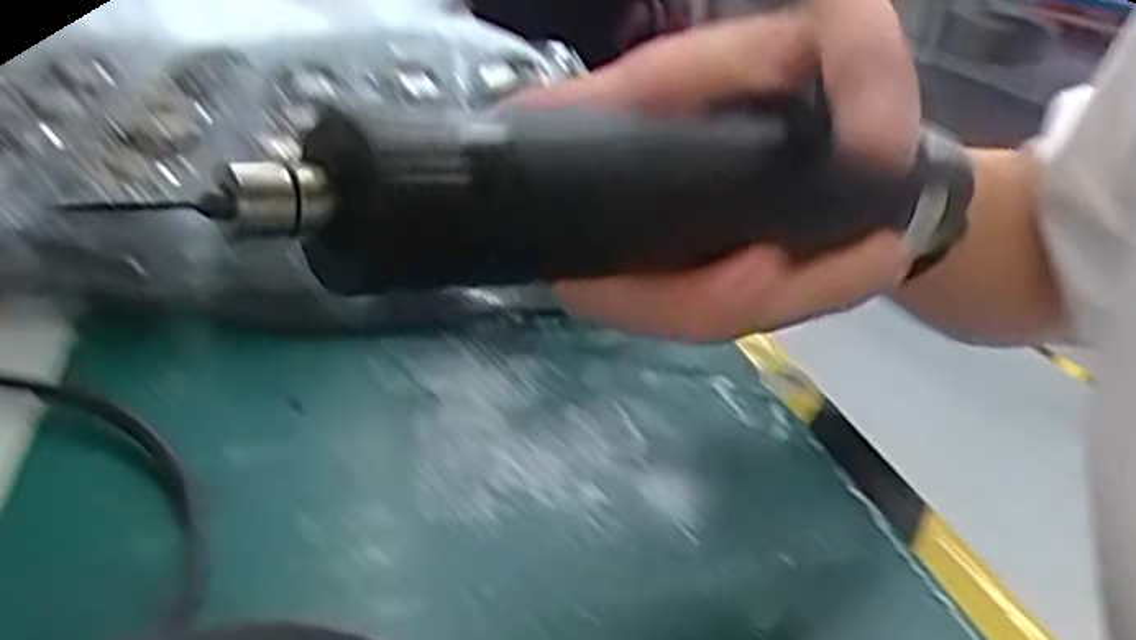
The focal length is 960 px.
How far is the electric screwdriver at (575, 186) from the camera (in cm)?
20.5
